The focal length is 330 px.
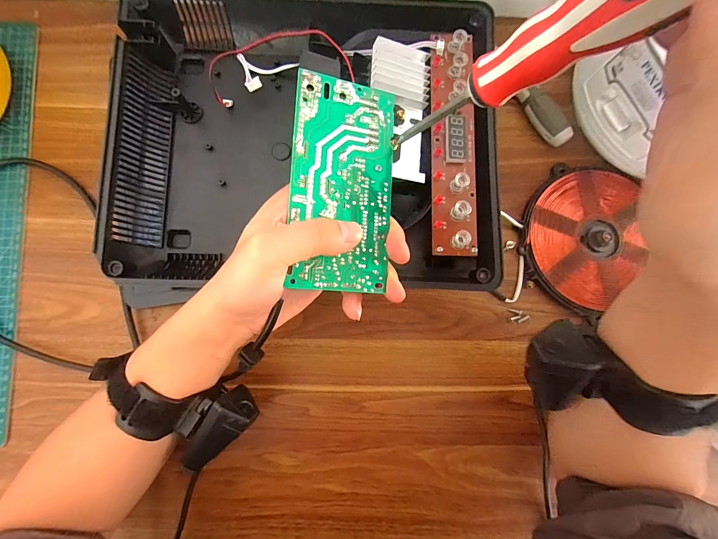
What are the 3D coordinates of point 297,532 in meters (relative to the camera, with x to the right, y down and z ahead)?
(-0.059, 0.254, 0.312)

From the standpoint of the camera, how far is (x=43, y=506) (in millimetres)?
221

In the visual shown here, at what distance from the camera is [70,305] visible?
1.083 ft

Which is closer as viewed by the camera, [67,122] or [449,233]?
[449,233]

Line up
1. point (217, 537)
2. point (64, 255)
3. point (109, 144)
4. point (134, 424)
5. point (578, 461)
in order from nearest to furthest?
point (134, 424)
point (578, 461)
point (109, 144)
point (217, 537)
point (64, 255)

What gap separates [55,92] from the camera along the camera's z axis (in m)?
0.362

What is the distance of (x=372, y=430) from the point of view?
0.325 meters

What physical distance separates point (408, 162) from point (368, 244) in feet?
0.257

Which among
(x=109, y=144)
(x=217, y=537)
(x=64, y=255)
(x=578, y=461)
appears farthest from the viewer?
(x=64, y=255)

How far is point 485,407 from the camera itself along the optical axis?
0.334 meters

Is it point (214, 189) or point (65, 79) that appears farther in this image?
point (65, 79)

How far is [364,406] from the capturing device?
1.080ft

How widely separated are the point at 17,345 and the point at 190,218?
0.219 m

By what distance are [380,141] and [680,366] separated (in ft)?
0.695

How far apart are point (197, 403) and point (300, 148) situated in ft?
0.676

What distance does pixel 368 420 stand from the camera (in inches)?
12.88

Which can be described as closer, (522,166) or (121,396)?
(121,396)

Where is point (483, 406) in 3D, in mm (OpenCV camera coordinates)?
(127, 140, 334)

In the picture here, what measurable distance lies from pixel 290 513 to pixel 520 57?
391mm

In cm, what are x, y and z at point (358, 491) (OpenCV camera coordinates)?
(0.0, 21.9, 32.1)

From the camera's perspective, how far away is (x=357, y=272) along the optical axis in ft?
0.718

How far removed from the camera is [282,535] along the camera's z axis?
31.1 cm
